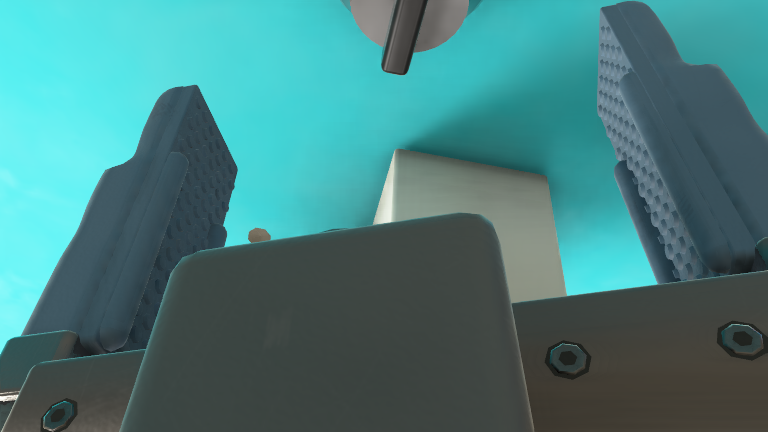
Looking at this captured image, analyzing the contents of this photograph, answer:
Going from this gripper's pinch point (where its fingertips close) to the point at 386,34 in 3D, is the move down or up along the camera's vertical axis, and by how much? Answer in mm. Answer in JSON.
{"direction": "up", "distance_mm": 21}

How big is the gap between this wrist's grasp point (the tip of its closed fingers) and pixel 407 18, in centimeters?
2.3

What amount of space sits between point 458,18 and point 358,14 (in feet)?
0.090

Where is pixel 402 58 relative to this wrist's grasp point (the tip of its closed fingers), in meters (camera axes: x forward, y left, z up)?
(0.017, -0.001, 0.014)

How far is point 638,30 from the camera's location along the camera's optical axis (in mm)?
128

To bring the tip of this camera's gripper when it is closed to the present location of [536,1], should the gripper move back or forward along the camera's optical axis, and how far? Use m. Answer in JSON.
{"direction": "forward", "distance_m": 0.061}

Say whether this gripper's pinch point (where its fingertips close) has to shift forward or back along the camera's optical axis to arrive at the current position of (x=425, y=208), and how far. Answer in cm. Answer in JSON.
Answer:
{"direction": "forward", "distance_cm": 9.6}

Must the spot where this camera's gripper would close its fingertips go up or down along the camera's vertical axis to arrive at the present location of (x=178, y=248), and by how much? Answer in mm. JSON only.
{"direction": "down", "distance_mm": 37}

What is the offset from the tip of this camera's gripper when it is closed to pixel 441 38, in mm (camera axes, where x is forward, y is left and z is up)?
(21, -12, 20)

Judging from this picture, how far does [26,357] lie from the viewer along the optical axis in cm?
9.6

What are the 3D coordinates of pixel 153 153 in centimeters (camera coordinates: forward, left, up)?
(13.3, 4.9, 1.3)

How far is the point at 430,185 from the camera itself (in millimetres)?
261

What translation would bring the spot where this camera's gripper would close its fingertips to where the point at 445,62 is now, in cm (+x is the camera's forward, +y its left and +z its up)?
(8.1, -1.9, 2.8)

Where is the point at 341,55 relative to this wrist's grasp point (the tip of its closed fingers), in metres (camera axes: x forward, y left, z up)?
(0.081, 0.020, 0.031)

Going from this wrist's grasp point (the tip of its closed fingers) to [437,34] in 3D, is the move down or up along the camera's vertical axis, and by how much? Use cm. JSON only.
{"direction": "up", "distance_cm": 2.1}

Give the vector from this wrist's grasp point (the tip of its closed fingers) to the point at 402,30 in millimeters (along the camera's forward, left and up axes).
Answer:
(10, -1, 19)

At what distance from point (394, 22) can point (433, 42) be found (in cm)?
1.7

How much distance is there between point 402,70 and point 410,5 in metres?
0.020

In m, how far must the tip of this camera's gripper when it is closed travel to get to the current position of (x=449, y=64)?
0.089

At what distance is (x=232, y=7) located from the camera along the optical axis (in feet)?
0.734
